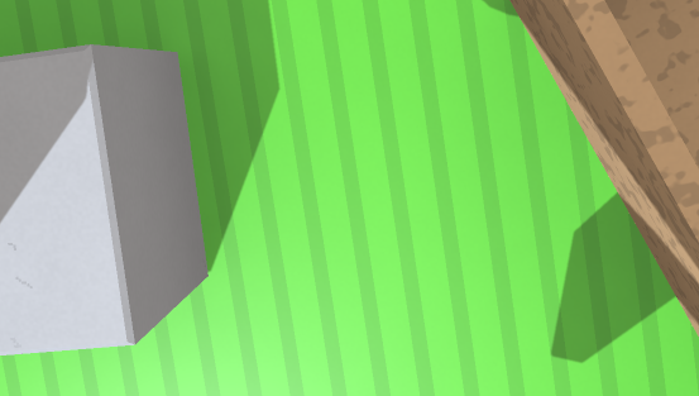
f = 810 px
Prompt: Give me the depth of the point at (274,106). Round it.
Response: 15 centimetres

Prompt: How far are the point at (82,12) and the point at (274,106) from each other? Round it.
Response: 4 centimetres

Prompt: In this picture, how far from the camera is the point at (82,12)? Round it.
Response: 15 centimetres

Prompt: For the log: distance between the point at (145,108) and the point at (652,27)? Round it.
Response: 9 centimetres

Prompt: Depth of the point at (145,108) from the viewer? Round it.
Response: 13 centimetres

